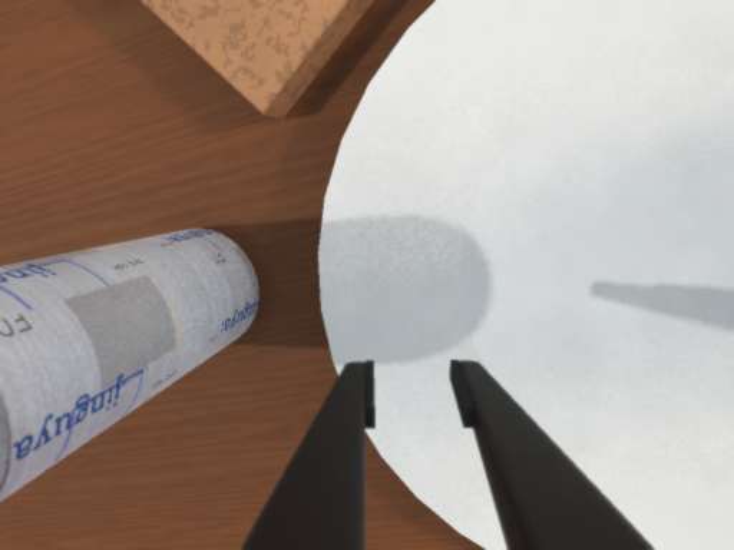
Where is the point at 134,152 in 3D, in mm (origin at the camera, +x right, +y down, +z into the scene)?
(-102, -54, 230)

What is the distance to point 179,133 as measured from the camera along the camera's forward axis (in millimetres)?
224

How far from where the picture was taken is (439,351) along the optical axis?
210mm

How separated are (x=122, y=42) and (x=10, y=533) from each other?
0.265 metres

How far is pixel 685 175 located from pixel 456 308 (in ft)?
0.306

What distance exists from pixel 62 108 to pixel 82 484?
18.7cm

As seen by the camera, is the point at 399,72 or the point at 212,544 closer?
the point at 399,72

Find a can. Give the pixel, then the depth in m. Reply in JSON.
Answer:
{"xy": [109, 337], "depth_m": 0.136}

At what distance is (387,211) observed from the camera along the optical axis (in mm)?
199

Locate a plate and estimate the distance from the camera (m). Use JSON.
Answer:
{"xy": [548, 251], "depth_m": 0.198}

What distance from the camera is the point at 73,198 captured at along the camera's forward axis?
0.241m

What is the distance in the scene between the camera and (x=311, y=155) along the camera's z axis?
0.214 metres

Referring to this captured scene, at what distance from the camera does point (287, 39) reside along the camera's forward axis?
0.186 metres

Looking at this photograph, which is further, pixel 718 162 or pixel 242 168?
pixel 242 168

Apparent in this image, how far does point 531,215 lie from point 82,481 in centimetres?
25.6

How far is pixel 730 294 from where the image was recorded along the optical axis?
18.8cm

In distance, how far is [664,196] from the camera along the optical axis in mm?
187

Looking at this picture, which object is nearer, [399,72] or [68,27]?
[399,72]

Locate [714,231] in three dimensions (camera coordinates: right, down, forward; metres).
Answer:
(0.122, -0.015, 0.186)
